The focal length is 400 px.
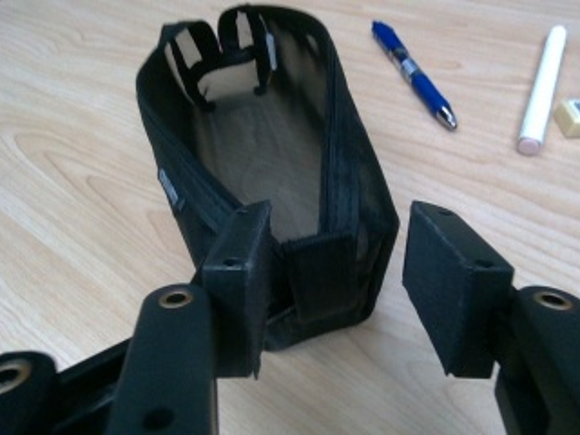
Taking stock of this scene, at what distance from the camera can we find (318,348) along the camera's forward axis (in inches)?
6.53

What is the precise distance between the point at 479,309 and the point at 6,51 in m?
0.475

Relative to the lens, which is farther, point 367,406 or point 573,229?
point 573,229

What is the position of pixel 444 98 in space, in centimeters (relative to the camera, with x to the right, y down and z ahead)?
(10.0, -7.7, 25.0)

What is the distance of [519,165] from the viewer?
22.0 centimetres

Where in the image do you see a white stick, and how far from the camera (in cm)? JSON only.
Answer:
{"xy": [541, 86], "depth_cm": 24.8}

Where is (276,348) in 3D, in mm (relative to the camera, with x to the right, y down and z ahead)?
(-5, 54, 164)

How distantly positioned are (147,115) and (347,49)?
0.215 m

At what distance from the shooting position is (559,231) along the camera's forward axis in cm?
19.0

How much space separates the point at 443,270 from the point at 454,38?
299mm

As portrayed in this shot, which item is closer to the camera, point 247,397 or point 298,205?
point 247,397

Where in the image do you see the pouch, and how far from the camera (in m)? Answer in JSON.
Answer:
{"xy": [280, 164], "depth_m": 0.239}

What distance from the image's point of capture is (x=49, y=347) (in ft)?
0.596

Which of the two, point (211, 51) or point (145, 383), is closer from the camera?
point (145, 383)

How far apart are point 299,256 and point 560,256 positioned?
153 millimetres

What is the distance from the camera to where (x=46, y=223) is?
0.760ft

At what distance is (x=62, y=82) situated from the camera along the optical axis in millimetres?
336

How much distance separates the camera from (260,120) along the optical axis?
0.270 meters

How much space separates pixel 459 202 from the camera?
20.8cm

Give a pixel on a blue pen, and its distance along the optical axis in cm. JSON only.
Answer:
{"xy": [414, 77], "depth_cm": 27.1}
